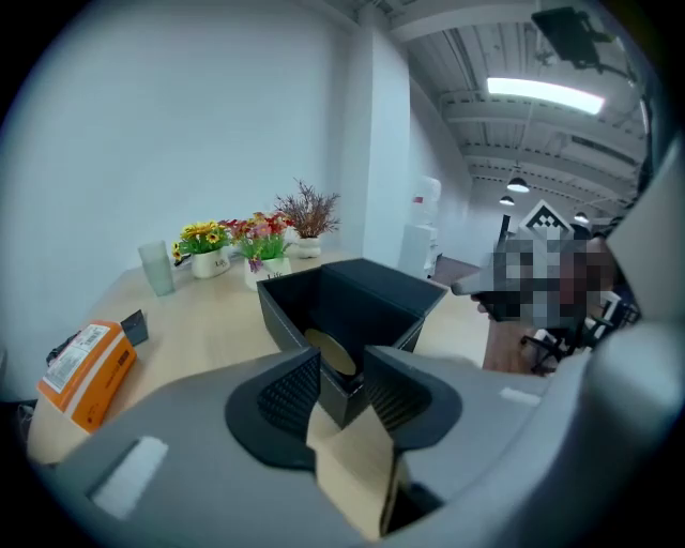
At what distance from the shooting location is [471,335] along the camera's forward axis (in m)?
0.25

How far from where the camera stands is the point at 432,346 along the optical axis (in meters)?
0.23

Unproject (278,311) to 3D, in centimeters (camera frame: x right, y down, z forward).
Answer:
(-7.6, 4.7, 18.1)

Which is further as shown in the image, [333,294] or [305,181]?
[305,181]

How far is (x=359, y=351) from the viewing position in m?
0.24

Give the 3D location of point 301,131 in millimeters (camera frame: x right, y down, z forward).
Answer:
(-249, -839, 760)

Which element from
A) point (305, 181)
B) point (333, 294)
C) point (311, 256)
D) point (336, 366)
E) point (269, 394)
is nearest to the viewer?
point (269, 394)

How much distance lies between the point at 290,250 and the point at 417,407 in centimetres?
70.4

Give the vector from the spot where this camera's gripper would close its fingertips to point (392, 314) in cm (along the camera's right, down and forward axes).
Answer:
(5.7, 0.2, 9.6)

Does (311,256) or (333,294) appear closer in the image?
(333,294)

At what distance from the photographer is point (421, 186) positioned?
132.4 centimetres

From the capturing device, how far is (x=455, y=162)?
92.10 inches

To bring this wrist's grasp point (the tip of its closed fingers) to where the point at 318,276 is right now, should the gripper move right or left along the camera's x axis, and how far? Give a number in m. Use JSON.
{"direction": "left", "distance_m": 0.054}

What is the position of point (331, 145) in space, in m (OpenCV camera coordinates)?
(-0.082, -0.867, 0.928)

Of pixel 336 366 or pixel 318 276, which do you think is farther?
pixel 318 276

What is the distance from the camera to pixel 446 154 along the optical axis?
2059 mm

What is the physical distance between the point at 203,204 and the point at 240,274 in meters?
0.47

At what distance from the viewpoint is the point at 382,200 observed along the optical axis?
1.08m

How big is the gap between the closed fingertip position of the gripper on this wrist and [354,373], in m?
0.13

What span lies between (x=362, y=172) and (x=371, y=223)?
0.34 meters

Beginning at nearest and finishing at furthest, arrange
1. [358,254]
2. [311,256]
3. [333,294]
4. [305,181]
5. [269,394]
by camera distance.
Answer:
1. [269,394]
2. [333,294]
3. [311,256]
4. [305,181]
5. [358,254]

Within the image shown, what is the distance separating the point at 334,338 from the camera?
0.26 m

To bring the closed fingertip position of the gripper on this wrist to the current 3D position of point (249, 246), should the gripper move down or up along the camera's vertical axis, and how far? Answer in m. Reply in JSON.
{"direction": "up", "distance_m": 0.113}

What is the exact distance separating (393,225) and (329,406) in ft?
4.25

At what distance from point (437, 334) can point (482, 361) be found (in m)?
0.09

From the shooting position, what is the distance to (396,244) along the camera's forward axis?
53.26 inches

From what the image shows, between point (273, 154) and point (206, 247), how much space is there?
2.125ft
